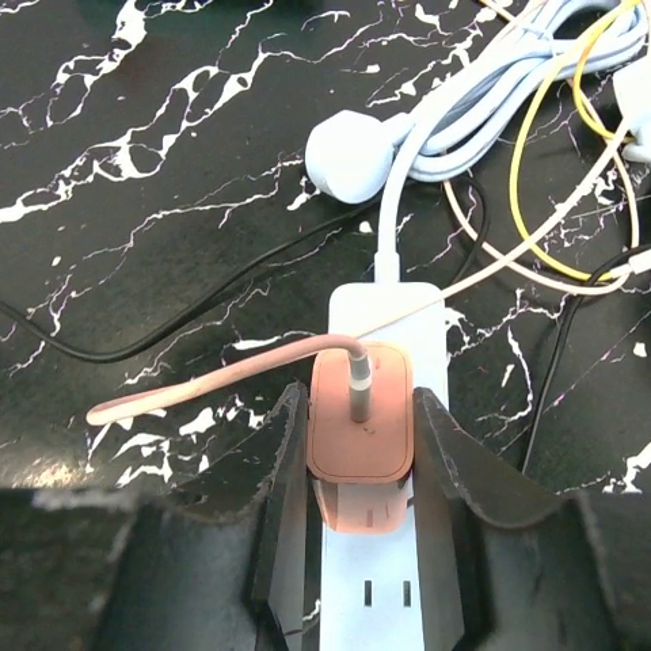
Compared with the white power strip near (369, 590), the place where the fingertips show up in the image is higher.
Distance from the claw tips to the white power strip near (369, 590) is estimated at 6.9 centimeters.
